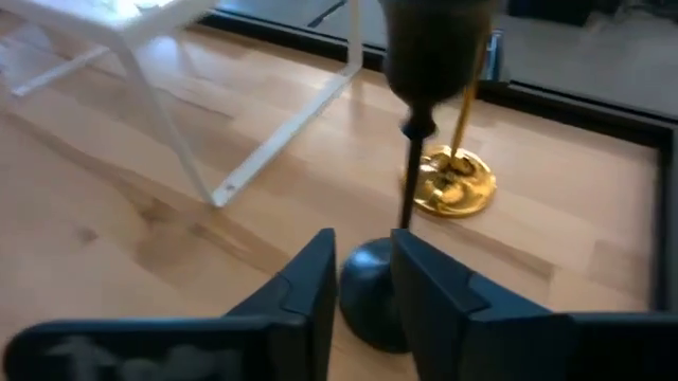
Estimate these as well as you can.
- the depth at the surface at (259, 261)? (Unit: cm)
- 22.2 centimetres.
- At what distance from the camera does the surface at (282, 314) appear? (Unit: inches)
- 2.3 inches.
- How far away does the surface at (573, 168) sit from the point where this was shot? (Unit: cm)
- 25.6 centimetres.
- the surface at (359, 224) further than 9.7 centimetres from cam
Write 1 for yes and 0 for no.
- 1
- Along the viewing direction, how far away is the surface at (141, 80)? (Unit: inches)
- 6.7 inches.
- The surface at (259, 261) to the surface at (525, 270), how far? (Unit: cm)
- 16.5 centimetres.
